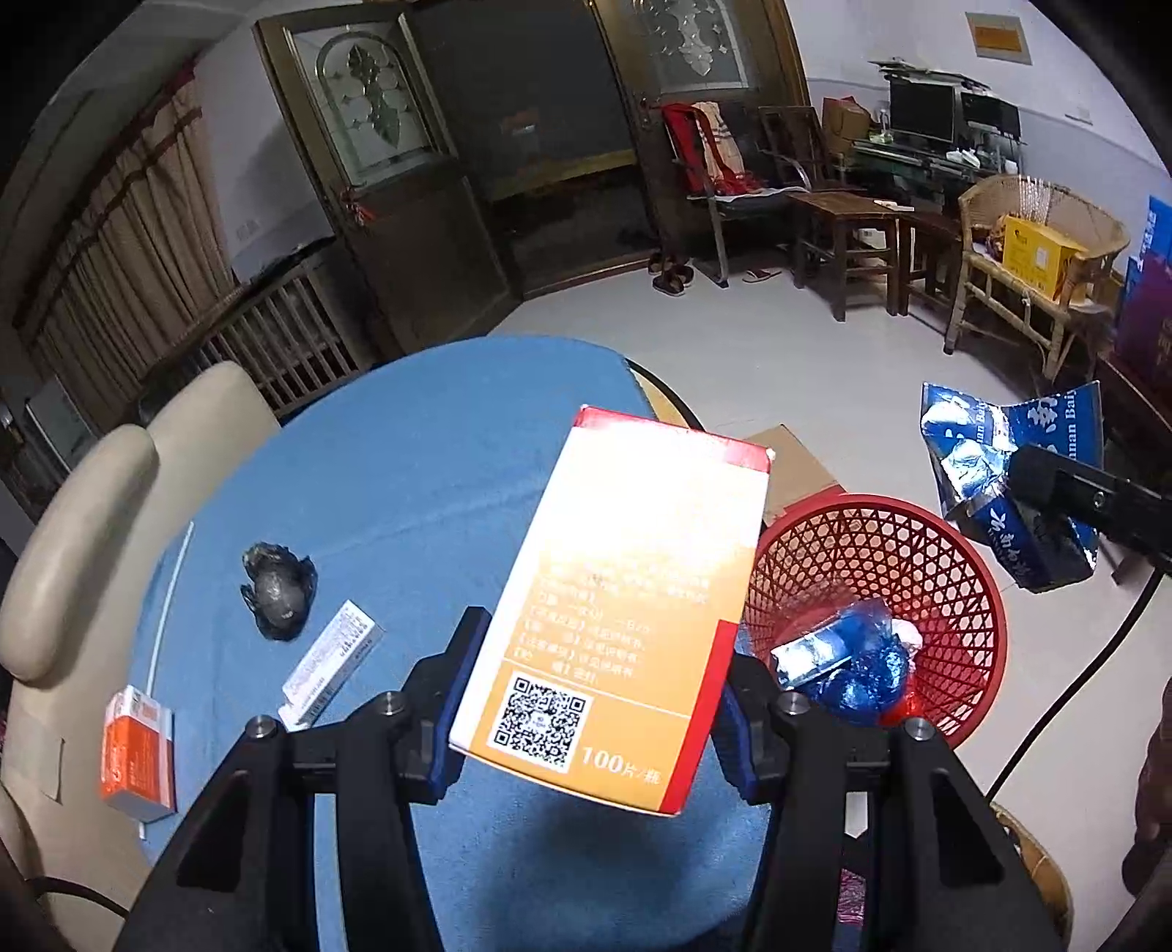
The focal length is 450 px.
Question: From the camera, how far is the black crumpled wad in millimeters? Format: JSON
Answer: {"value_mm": 329}

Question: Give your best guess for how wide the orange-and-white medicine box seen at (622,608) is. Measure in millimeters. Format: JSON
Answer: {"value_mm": 45}

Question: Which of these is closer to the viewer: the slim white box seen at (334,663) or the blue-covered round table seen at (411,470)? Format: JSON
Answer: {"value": "slim white box"}

